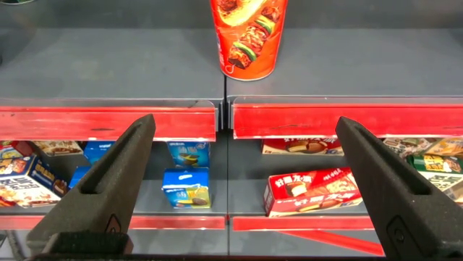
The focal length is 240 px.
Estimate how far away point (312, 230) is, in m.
0.541
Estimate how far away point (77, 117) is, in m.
0.252
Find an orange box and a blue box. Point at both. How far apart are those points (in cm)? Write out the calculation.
Orange box: pixel (248, 19), depth ≈ 20.8 cm
Blue box: pixel (185, 182), depth ≈ 45.4 cm
Difference in the image plane ≈ 22.3 cm
Depth difference = 45.4 − 20.8 = 24.6 cm
Straight-line distance = √(difference in the image plane² + depth difference²) = √(22.3² + 24.6²) = 33.2 cm
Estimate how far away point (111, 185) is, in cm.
7.8
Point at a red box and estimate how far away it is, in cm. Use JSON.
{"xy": [301, 192], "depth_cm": 46.3}
